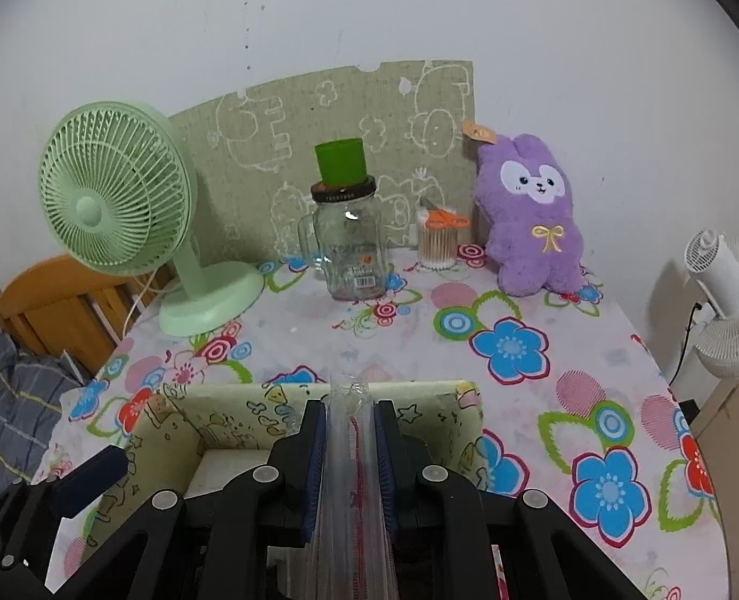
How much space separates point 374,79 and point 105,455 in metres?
0.481

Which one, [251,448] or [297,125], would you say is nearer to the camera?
[251,448]

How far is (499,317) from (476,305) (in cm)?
3.2

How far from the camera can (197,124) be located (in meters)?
0.402

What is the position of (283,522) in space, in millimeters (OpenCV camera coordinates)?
(-18, 48, 57)

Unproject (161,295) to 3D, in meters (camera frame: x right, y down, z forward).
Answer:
(-0.365, -0.015, 0.495)

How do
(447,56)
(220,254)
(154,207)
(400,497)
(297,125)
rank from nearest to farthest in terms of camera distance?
(400,497) < (154,207) < (447,56) < (297,125) < (220,254)

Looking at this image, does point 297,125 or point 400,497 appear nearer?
point 400,497

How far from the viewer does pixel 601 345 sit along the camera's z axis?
288mm

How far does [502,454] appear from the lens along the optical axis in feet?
0.707

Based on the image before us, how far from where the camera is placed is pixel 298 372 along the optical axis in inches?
12.32

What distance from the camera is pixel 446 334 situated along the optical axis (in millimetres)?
336

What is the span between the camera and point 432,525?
0.193 ft

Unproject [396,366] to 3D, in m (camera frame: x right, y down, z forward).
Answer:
(0.026, 0.062, 0.307)

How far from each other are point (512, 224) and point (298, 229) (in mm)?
322

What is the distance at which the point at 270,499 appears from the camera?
0.209 feet

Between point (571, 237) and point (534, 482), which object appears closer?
point (534, 482)

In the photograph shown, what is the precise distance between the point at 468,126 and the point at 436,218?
0.498ft

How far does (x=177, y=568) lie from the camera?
40 mm

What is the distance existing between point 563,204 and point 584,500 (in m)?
0.329

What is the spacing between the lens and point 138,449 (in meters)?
0.144

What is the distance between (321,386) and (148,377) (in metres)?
0.297

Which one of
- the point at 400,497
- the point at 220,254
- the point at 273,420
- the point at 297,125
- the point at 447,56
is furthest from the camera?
the point at 220,254
